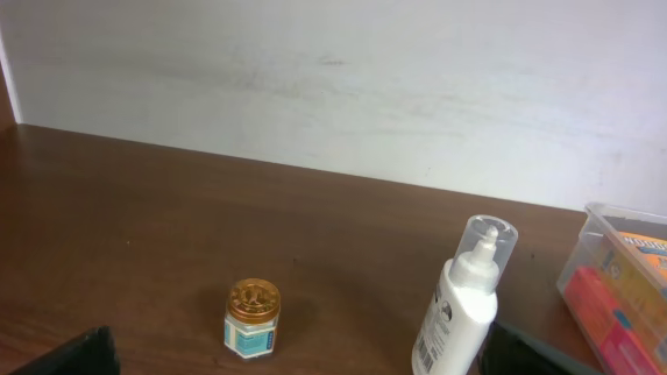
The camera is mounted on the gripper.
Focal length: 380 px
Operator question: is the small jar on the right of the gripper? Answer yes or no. No.
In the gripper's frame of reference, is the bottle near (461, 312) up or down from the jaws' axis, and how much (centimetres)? Down: 8.6cm.
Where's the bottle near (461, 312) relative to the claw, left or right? Right.
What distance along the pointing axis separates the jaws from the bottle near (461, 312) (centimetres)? Roughly 11.0cm.
